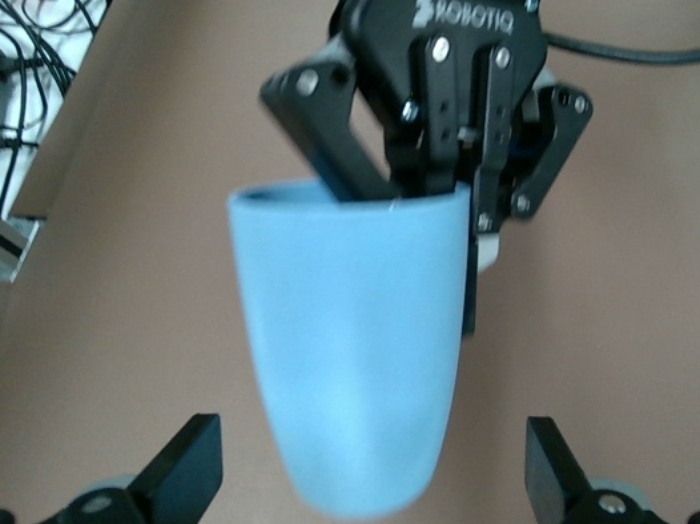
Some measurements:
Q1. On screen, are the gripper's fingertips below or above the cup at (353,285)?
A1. The gripper's fingertips appear below the cup at (353,285) in the photo.

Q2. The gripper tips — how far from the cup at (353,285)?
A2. From the end effector fingertips to the cup at (353,285) it is 47 millimeters.

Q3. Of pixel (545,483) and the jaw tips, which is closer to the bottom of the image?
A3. Pixel (545,483) is nearer the bottom of the image than the jaw tips.

